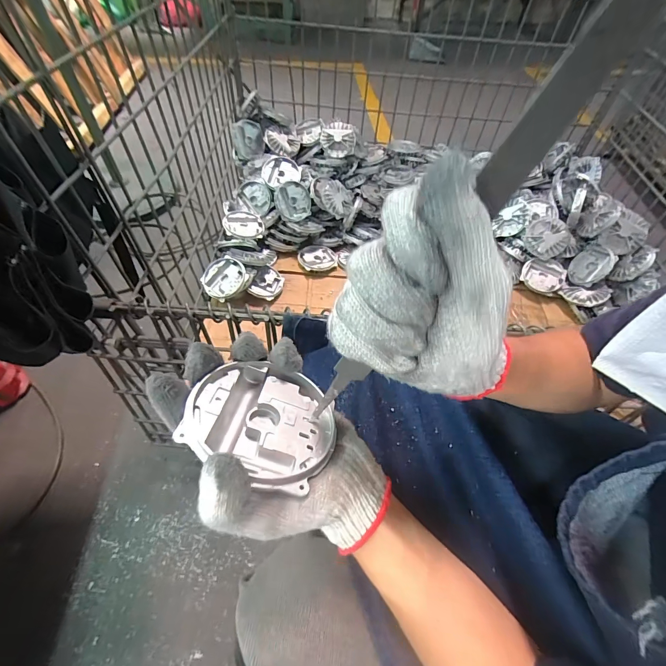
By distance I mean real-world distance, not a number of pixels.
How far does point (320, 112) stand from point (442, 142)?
433 millimetres

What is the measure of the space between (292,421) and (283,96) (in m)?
1.28

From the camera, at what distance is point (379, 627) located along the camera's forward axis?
270 millimetres

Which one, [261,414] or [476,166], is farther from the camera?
[476,166]

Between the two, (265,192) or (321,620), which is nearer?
(321,620)

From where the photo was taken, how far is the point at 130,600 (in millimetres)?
654

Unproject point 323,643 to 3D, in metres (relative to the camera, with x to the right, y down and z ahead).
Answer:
(-0.007, 0.228, 0.258)

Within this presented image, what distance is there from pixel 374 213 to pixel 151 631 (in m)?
1.12

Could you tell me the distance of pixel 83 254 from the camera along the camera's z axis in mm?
485

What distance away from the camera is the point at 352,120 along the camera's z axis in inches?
49.29

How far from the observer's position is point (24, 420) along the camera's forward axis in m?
0.86

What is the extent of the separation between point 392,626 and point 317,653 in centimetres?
6.0

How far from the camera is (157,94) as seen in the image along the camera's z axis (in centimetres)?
68.1

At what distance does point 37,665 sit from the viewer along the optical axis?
600 millimetres

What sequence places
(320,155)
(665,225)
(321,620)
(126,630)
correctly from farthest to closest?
(320,155), (665,225), (126,630), (321,620)

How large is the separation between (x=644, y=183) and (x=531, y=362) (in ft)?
3.42

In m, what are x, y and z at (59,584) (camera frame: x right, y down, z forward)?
(-0.523, 0.480, 0.671)

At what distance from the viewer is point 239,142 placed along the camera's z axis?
3.694 feet

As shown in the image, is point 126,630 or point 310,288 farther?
point 310,288

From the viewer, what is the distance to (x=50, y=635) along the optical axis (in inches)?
24.69

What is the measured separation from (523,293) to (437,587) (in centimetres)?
90.2

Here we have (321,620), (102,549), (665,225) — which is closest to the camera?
(321,620)

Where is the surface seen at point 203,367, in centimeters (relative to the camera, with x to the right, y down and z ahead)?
(-9.7, 2.6, 26.2)
